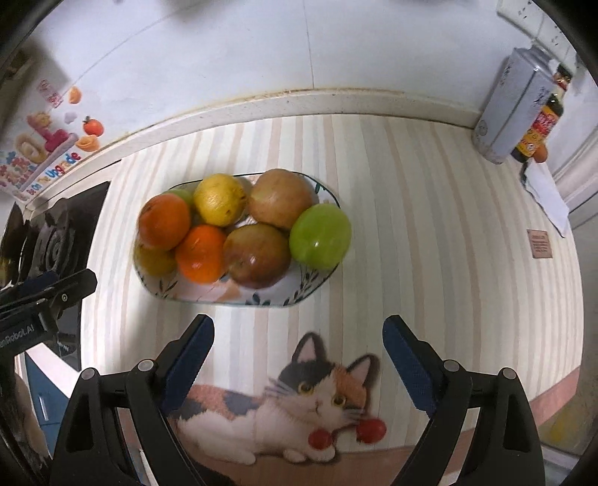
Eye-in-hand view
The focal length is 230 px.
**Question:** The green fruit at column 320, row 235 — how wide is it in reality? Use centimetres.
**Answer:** 5.2 cm

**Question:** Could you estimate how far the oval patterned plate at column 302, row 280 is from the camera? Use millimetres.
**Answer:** 241 mm

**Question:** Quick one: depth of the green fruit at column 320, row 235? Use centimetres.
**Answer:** 19.4 cm

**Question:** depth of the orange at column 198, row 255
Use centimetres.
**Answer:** 21.9 cm

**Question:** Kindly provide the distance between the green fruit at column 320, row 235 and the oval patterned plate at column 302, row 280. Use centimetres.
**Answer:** 6.6 cm

